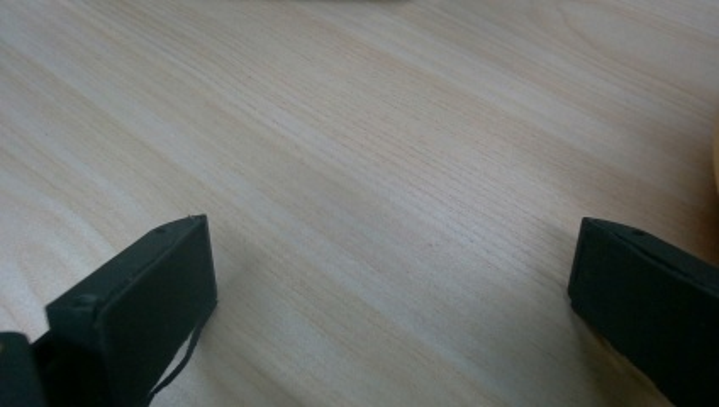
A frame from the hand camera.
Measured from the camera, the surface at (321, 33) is 14.5 centimetres away.
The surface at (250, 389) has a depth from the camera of 8.8 centimetres.
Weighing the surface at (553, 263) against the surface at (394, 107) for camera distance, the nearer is the surface at (553, 263).
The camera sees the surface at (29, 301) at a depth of 9.7 centimetres.
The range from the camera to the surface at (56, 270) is 10.1 centimetres.
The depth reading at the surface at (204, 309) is 8.1 centimetres.
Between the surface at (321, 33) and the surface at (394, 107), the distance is 4.7 centimetres.
